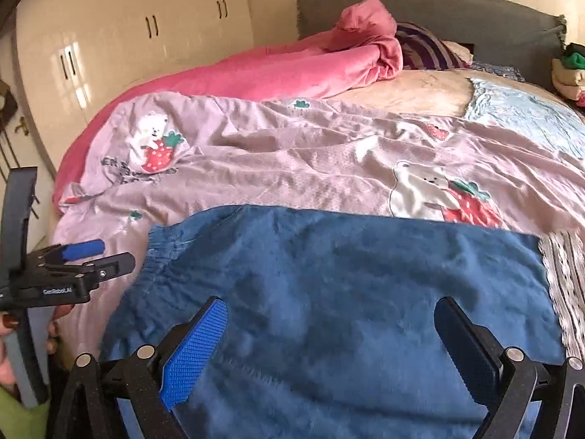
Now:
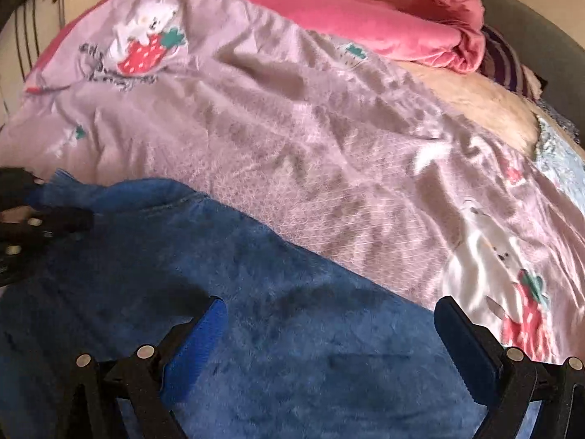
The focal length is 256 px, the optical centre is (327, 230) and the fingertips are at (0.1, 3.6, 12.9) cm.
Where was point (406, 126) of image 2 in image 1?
[346, 137]
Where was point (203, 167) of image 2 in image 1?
[240, 200]
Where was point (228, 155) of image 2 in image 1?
[251, 190]
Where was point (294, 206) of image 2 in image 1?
[295, 199]
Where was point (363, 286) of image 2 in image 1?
[341, 215]
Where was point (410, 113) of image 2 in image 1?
[350, 129]
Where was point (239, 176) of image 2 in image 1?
[261, 197]
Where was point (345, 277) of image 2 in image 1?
[330, 215]
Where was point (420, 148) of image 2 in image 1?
[355, 145]
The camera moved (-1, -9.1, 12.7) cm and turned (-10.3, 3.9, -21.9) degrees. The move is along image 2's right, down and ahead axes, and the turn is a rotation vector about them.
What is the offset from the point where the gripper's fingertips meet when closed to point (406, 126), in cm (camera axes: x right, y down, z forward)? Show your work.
Same point in image 1: (346, 137)
Lens distortion: too large to triangulate
Depth ≈ 23.1 cm
Right of the camera ≈ 7.9 cm
Down from the camera ≈ -10.4 cm
From the fingertips = (right, down, depth) − fingertips = (7.9, -10.4, 23.1) − (0.1, 3.6, 12.9) = (7.8, -14.0, 10.2) cm
Is that point where the fingertips would close? no
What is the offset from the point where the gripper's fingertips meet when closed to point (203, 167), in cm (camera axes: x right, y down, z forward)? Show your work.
Same point in image 1: (240, 200)
Lens distortion: noticeable, but triangulation still works here
Corrected for the turn = (240, 200) rotated by (10.3, -3.9, 21.9) degrees = (244, 115)
Shift in y = 115 − 167 = -52 px
Pixels from centre = 115 − 230 = -115 px
Depth = (focal length × move down − pixels from centre × move ahead) ÷ shift = (256 × (-9.1) − (-115) × 12.7) ÷ (-52) = (-2329.6 − (-1460.5)) ÷ (-52) = -869.1 ÷ (-52) = 16.7 cm
Right of the camera ≈ -9.1 cm
Down from the camera ≈ -4.5 cm
From the fingertips = (right, down, depth) − fingertips = (-9.1, -4.5, 16.7) − (0.1, 3.6, 12.9) = (-9.2, -8.1, 3.8) cm
Is that point where the fingertips would close? no
